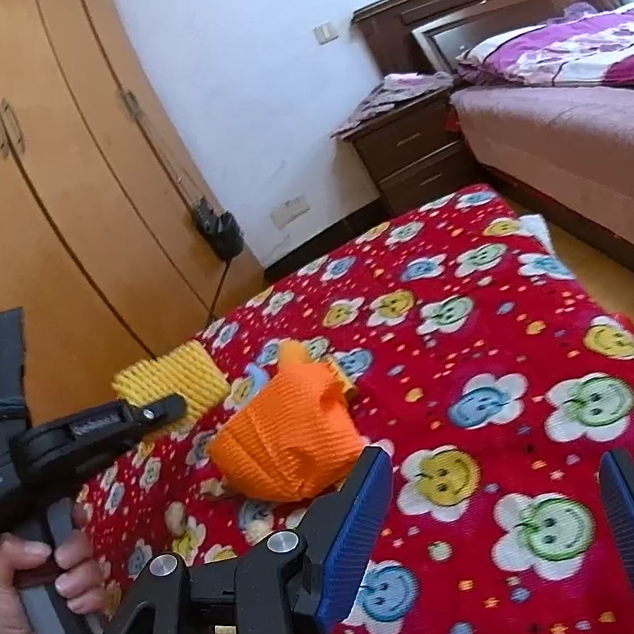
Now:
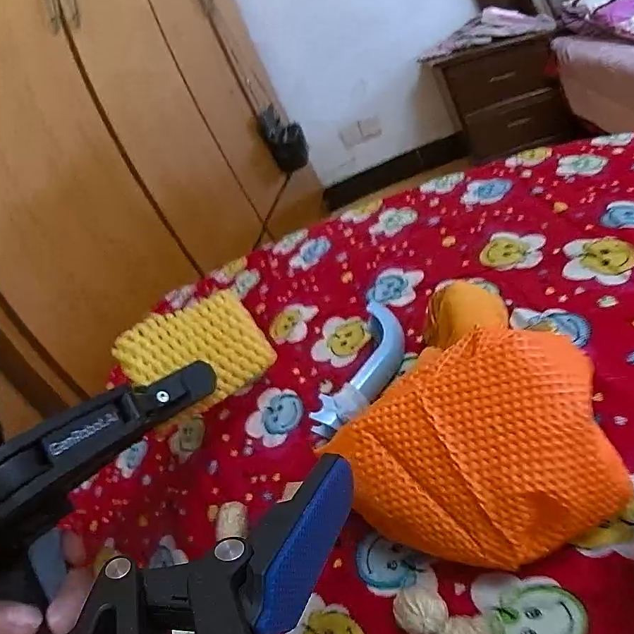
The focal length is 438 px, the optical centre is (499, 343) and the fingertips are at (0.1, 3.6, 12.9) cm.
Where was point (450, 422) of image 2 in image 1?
[259, 419]
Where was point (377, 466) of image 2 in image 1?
[231, 449]
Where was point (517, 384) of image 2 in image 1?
[285, 396]
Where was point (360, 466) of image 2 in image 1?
[224, 450]
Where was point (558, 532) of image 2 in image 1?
[313, 472]
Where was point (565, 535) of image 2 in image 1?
[317, 474]
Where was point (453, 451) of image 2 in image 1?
[260, 433]
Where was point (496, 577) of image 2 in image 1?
[297, 509]
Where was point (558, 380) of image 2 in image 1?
[304, 390]
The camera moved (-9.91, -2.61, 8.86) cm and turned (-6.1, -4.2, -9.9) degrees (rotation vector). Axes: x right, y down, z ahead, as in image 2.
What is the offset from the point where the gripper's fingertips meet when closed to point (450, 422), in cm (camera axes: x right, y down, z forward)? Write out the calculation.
In image 1: (259, 419)
Lens distortion: too large to triangulate
Depth ~ 12.1 cm
Right of the camera = (x - centre x) * depth / focal length = (450 - 499) * 12.1 / 438 = -1.4 cm
Down from the camera = (y - centre y) * depth / focal length = (422 - 343) * 12.1 / 438 = 2.2 cm
From the fingertips = (right, down, depth) - fingertips = (-1.4, 2.2, 12.1) - (0.1, 3.6, 12.9) = (-1.5, -1.4, -0.8) cm
If I closed now, would that point be between the fingertips? maybe
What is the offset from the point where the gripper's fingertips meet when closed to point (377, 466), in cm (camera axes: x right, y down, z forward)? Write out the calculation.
In image 1: (231, 449)
Lens distortion: too large to triangulate
Depth ~ 12.4 cm
Right of the camera ~ -3.7 cm
Down from the camera ~ 3.7 cm
From the fingertips = (right, down, depth) - fingertips = (-3.7, 3.7, 12.4) - (0.1, 3.6, 12.9) = (-3.8, 0.1, -0.5) cm
If I closed now, would that point be between the fingertips? maybe
